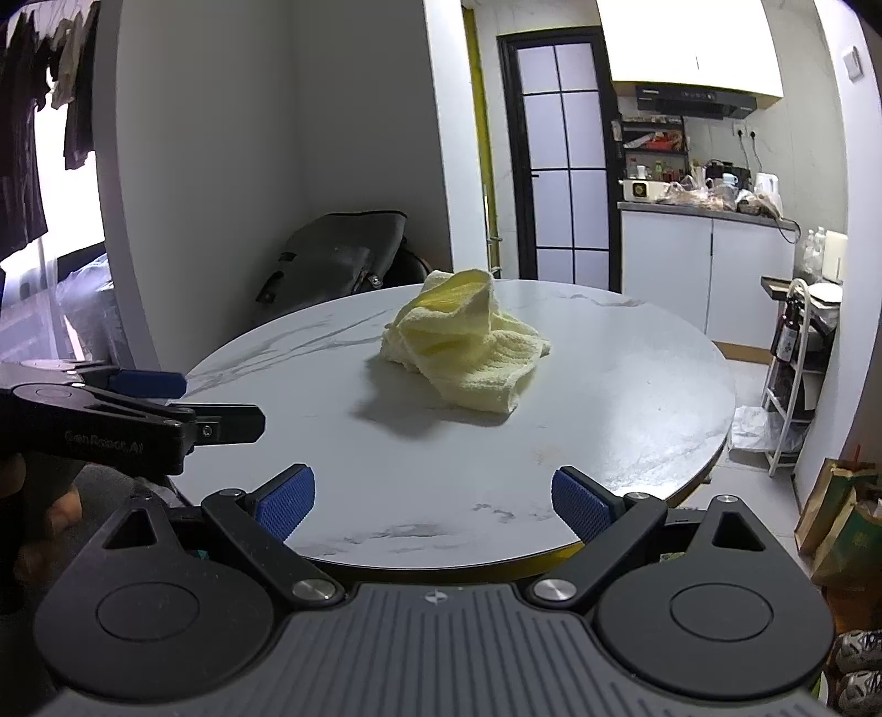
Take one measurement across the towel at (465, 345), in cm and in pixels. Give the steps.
True span ≈ 7.9 cm
Endpoints: (435, 389), (497, 299)
Span in the image = √((497 − 435)² + (389 − 299)²) = 109 px
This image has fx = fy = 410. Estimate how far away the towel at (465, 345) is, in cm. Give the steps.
Distance from the camera = focal length × true span / span in the image = 410 × 7.9 / 109 = 29.7 cm
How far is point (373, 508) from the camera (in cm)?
20.3
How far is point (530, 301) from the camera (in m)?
0.530
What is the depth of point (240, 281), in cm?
100.4
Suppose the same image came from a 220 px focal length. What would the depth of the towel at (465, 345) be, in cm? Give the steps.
Distance from the camera = focal length × true span / span in the image = 220 × 7.9 / 109 = 15.9 cm
